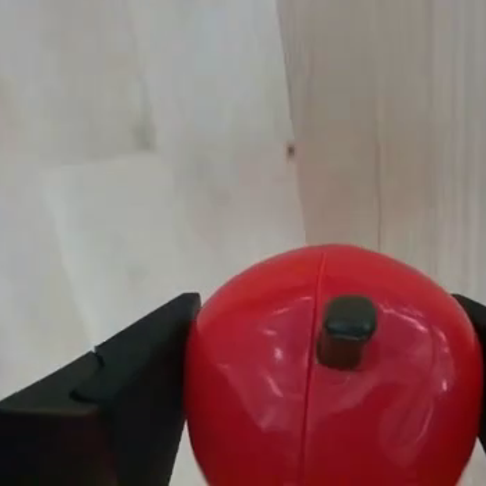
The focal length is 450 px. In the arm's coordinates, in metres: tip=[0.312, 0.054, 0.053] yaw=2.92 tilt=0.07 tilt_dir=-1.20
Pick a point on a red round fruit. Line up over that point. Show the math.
Red round fruit: pixel (333, 376)
Spot straight below the gripper: (328, 318)
Error right in the image ≈ -0.001 m
Error up in the image ≈ 0.008 m, after correcting for the viewing angle (in raw pixels, the point is below the landing spot)
Image right, in the arm's axes = (cos(yaw), sin(yaw)) = (cos(2.92), sin(2.92)) = (-0.976, 0.220)
Image up, in the arm's axes = (-sin(yaw), cos(yaw)) = (-0.220, -0.976)
Move = error right × image right + error up × image up = -0.001 × (-0.976, 0.220) + 0.008 × (-0.220, -0.976) = (-0.001, -0.008) m
New position = tip + move = (0.312, 0.054) + (-0.001, -0.008) = (0.311, 0.046) m
Distance to move = √((-0.001)² + (-0.008)²) = 0.008 m
Lined up before the move (within 0.02 m)? 0.008 < 0.02, so yes
